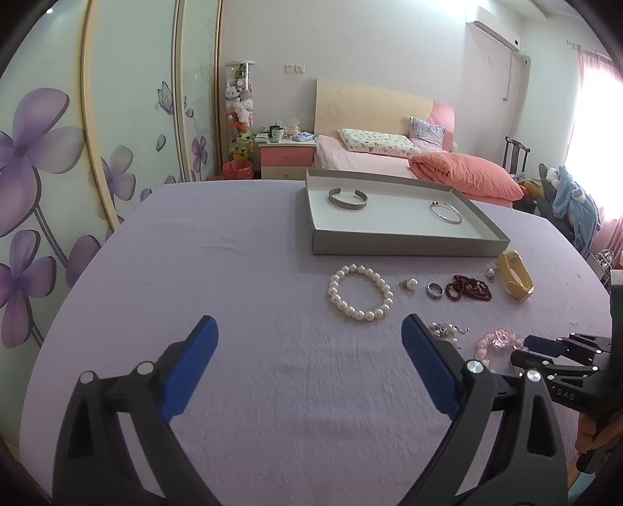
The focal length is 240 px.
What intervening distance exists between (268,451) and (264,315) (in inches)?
4.81

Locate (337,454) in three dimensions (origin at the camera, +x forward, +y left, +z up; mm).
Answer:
(121, -18, -139)

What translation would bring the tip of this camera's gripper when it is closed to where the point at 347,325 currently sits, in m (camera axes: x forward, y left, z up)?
(0.080, -0.034, -0.031)

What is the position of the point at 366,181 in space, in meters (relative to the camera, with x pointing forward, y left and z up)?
(0.440, -0.109, 0.140)

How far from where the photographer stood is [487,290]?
0.805 ft

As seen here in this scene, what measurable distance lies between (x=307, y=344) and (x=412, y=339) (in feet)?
0.373

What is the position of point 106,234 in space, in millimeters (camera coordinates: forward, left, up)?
(588, 688, 65)

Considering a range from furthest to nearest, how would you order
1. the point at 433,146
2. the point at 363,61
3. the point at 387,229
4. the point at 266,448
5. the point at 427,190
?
the point at 433,146, the point at 363,61, the point at 427,190, the point at 387,229, the point at 266,448

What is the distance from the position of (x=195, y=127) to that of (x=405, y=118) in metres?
1.874

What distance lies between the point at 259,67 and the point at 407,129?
1.526 metres

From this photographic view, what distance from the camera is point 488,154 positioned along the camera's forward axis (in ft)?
7.326

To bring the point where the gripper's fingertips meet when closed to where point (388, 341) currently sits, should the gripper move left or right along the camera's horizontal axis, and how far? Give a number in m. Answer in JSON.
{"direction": "right", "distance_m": 0.070}

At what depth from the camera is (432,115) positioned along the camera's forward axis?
1.904m

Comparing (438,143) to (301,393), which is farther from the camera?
(438,143)

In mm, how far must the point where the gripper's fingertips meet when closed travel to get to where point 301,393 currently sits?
76

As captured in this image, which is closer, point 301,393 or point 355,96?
point 301,393

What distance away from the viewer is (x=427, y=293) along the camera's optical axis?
0.807 ft

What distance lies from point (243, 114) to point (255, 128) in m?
0.263

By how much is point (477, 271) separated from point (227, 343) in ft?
1.077

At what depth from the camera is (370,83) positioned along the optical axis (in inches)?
69.48

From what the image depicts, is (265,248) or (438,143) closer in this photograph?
(265,248)

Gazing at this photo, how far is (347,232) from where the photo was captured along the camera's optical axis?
26.5 cm

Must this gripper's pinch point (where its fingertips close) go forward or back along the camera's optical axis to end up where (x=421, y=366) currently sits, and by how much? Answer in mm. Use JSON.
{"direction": "back", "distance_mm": 44}

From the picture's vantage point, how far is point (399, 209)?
395mm

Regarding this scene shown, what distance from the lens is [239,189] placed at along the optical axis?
1.376 feet

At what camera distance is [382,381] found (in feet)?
0.550

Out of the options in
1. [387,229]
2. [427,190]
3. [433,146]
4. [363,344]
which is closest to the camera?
[363,344]
